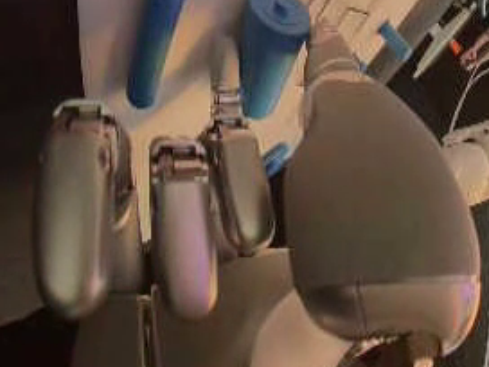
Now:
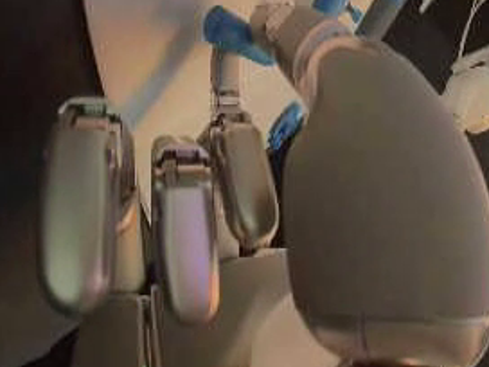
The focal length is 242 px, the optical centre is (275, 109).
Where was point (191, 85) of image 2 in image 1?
[185, 94]
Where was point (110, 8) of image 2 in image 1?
out of view
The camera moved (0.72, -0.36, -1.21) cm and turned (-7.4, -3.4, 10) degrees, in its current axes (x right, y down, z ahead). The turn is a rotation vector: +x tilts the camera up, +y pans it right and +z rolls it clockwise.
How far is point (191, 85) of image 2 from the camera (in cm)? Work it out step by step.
Match in image 1: (185, 94)
Lens distortion: small
Without the rotation = (185, 94) rotated by (7.4, 3.4, -10) degrees = (196, 78)
Shift in y = 78 − 85 = -7 px, too small to triangulate
Depth by eye ≈ 15.8 cm
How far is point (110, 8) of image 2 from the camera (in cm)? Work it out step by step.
Match in image 1: out of view, so can't triangulate
Depth by eye ≈ 8.2 cm
